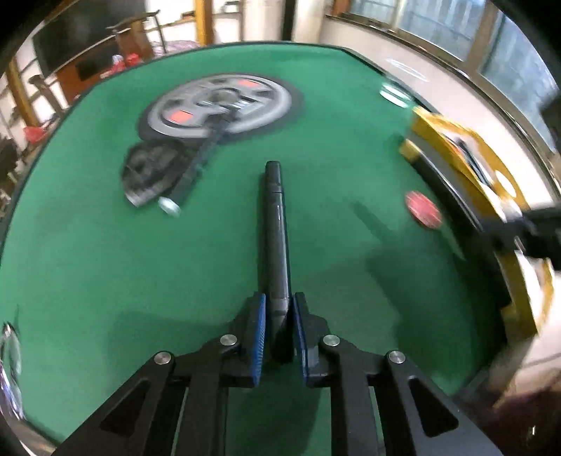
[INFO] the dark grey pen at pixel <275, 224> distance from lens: 0.14 m.
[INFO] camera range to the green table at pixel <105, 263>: 0.13 m.
